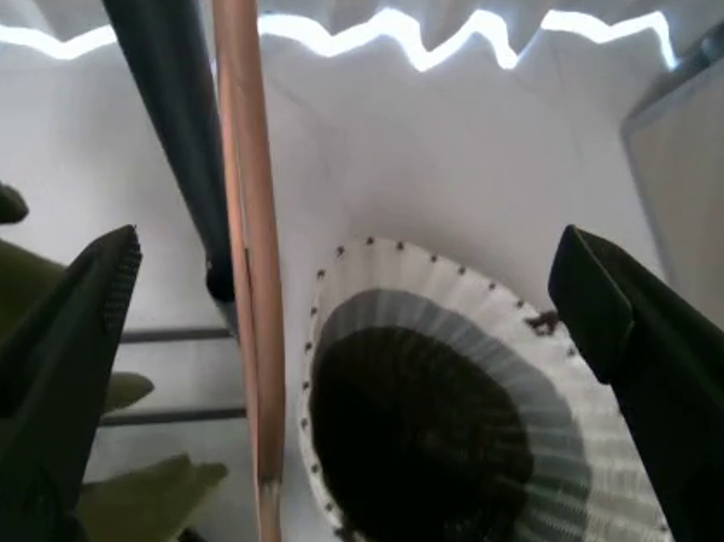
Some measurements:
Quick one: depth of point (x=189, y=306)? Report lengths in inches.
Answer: 40.5 inches
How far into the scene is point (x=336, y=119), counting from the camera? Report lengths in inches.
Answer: 46.7 inches
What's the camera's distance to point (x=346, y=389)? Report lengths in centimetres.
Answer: 100.4 centimetres
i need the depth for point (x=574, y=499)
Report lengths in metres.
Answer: 0.787 metres
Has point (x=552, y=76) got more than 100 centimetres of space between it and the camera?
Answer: Yes
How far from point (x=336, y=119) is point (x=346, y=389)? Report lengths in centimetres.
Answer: 56.9 centimetres
